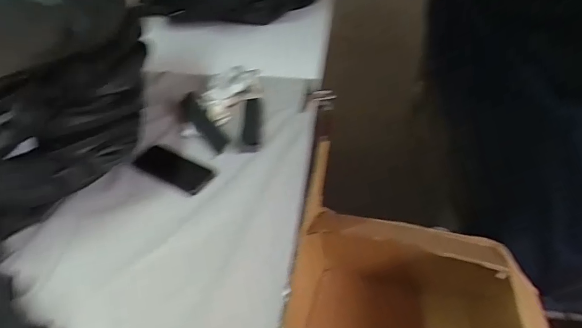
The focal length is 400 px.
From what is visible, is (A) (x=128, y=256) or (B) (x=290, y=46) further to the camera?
(B) (x=290, y=46)

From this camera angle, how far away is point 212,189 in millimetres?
745

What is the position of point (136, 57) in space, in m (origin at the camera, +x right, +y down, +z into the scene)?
(-0.313, -0.215, 0.813)

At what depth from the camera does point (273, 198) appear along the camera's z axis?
2.325 ft

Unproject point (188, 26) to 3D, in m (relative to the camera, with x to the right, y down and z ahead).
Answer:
(-0.329, -0.441, 1.294)

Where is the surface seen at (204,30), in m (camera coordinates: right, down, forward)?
(-0.278, -0.427, 1.288)

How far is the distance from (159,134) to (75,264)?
0.320 m

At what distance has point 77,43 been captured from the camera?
2.338ft

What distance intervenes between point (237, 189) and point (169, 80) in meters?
0.453

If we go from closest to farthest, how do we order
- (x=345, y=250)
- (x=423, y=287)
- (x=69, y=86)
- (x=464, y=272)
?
(x=69, y=86), (x=464, y=272), (x=423, y=287), (x=345, y=250)

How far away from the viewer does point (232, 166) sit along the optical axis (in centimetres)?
79.2

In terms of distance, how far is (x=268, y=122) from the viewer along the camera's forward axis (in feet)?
2.866

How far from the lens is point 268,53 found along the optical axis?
1.198m

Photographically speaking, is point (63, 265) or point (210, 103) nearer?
point (63, 265)

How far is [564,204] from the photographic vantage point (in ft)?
2.777

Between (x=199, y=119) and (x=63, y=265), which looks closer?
(x=63, y=265)

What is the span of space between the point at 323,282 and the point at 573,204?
0.592 metres

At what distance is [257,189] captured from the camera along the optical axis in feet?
2.409

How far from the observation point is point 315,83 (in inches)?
40.43

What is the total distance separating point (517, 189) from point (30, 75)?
1228 mm

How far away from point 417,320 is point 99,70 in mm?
868

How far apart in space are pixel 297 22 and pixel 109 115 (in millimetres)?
718

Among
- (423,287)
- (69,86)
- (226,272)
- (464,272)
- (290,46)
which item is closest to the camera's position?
(226,272)
